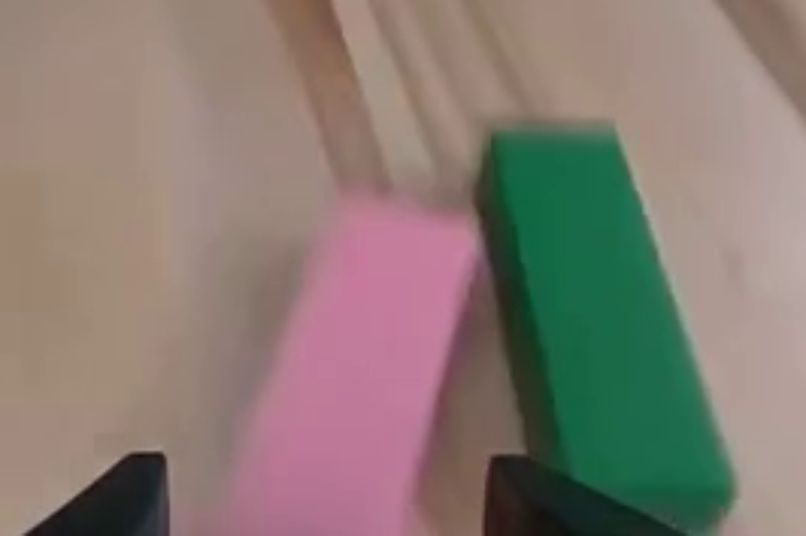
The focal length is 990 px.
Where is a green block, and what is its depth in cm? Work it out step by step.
Pixel: (598, 316)
Endpoints: (510, 366), (677, 311)
Apparent size = √((677 − 510)² + (366 − 311)²) = 176 px
Real size ≈ 2.6 cm
Distance = focal length × real size ÷ apparent size = 990 × 2.6 ÷ 176 = 14.6 cm
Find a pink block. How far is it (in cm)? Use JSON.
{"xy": [334, 434], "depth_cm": 13.5}
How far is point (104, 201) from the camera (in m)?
0.183
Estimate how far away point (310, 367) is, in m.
0.141
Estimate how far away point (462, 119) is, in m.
0.199
